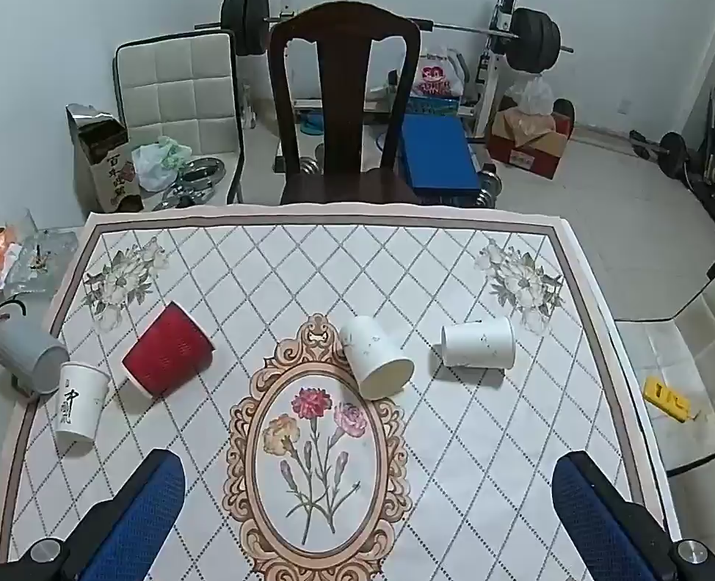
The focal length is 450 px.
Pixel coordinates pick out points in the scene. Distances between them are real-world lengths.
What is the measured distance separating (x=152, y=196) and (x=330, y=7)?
2.508 feet

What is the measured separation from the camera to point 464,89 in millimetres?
2239

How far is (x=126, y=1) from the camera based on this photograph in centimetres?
120.2

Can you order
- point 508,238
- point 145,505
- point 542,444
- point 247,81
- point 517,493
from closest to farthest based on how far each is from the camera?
1. point 145,505
2. point 517,493
3. point 542,444
4. point 508,238
5. point 247,81

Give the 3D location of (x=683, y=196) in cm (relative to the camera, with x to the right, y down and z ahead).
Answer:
(209.4, -65.7, 233.3)

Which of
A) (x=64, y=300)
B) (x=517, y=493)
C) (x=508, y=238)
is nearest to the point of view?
(x=517, y=493)

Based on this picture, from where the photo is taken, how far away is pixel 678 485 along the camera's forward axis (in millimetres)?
1079

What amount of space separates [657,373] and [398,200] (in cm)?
90.2

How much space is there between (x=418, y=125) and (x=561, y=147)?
77.9 centimetres

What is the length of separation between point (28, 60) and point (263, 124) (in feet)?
5.42

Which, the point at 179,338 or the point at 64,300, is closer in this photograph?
the point at 179,338

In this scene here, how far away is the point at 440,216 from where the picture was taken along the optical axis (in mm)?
799

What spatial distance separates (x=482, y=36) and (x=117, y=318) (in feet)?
7.67

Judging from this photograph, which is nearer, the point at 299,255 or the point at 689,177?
the point at 299,255

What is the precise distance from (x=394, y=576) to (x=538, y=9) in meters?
2.62

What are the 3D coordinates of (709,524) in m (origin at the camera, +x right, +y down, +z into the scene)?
(1.145, 0.731, 0.981)

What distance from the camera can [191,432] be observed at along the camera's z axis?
522 mm

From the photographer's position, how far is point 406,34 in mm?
1143

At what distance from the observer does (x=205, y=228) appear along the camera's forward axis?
75.7 cm

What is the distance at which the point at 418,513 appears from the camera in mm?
471

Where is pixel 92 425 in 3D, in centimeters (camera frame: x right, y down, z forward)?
(-33.8, 16.5, 48.4)

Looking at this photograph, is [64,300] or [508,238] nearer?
[64,300]

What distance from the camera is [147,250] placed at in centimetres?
71.9
